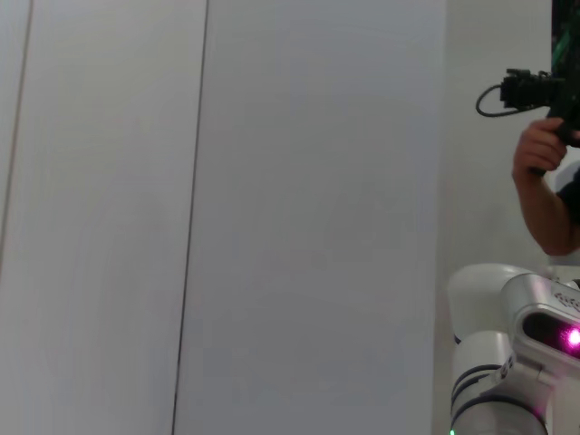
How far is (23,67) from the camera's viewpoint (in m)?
0.51

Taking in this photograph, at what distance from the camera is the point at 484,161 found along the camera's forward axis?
130.2 cm

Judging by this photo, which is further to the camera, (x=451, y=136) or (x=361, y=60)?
(x=451, y=136)

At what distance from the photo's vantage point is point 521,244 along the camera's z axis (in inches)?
49.96

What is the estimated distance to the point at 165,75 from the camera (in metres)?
0.77

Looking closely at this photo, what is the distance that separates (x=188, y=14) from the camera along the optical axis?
83.3 cm

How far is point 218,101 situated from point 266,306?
12.84 inches

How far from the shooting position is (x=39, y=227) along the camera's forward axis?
530mm

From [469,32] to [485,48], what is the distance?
0.180 feet

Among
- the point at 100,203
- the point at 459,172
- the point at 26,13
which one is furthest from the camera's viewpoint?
the point at 459,172

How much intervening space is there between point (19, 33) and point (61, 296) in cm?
25.4

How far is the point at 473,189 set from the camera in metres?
1.30

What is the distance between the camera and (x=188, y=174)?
0.84m

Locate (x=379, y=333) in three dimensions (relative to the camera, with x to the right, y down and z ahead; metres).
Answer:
(0.133, 0.160, 0.775)

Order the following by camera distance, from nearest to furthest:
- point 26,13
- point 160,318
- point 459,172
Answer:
point 26,13 < point 160,318 < point 459,172

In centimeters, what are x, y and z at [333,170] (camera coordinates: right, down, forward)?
(7.2, -7.3, 81.3)

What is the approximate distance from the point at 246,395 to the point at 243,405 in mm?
14

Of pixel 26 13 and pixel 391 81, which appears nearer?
pixel 26 13

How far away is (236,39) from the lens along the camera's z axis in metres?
0.87

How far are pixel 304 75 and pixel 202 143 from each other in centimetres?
18.9

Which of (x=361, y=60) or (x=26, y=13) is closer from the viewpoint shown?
(x=26, y=13)

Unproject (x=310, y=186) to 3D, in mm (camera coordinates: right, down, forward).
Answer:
(39, -50, 818)

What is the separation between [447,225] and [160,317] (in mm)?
779
